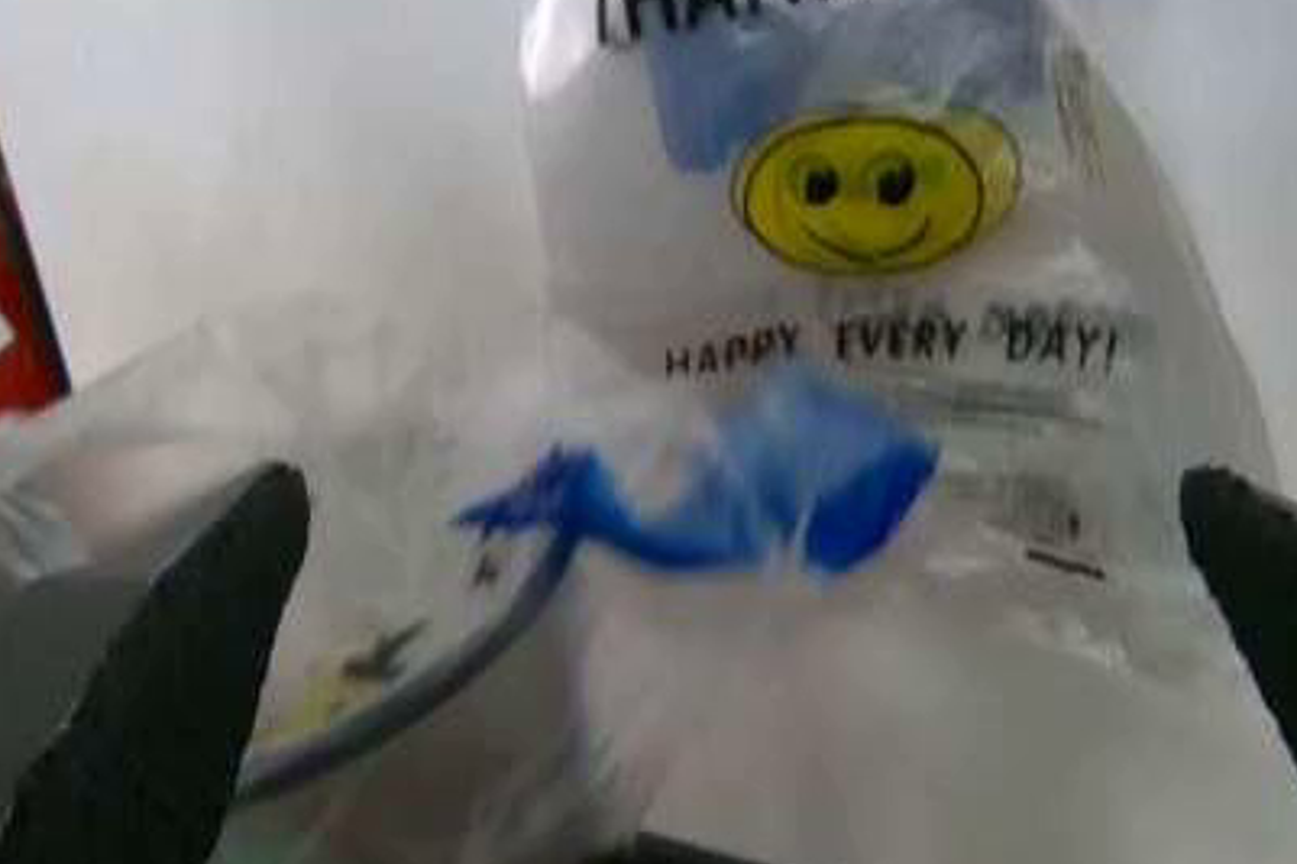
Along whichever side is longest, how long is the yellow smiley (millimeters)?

~123mm

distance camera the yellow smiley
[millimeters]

~467mm

